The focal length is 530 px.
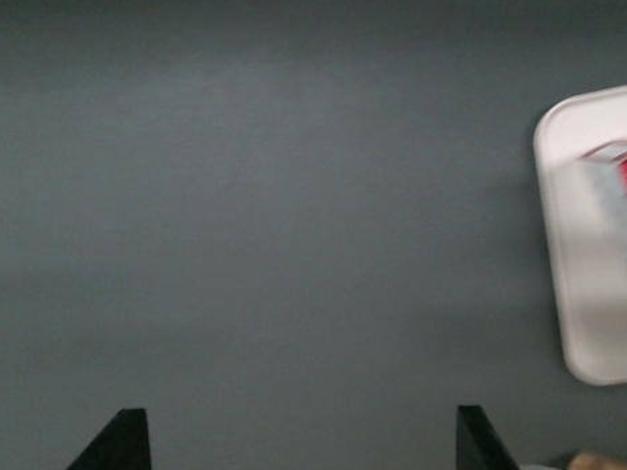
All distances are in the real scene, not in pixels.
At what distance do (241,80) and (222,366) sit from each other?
11.48 inches

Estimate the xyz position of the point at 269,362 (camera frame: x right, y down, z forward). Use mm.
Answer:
(-45, 132, 549)

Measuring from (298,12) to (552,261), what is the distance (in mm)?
328

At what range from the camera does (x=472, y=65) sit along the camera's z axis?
1.522 feet

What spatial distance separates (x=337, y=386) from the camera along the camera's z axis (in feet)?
1.773

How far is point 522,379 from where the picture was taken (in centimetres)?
50.4

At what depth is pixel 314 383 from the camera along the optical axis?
1.786 ft

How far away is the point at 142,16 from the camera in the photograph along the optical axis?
511 millimetres

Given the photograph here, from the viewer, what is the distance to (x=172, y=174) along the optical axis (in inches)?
20.99

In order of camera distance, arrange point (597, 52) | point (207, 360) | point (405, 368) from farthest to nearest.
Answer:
point (207, 360), point (405, 368), point (597, 52)

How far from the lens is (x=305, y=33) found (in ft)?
1.595

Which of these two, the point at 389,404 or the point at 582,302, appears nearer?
the point at 582,302

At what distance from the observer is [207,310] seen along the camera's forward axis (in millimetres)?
552

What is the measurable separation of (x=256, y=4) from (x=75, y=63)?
19.2 cm

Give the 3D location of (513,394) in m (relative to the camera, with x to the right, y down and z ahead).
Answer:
(0.197, 0.158, 0.508)

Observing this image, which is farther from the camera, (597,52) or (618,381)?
(618,381)

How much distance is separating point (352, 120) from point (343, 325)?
0.201m

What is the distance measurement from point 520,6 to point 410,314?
0.296m

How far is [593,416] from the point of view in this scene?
19.58 inches

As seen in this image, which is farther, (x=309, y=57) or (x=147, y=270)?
(x=147, y=270)

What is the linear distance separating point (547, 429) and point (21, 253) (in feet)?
1.896

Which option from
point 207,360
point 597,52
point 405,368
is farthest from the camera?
point 207,360

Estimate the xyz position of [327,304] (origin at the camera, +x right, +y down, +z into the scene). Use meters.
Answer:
(0.014, 0.070, 0.527)
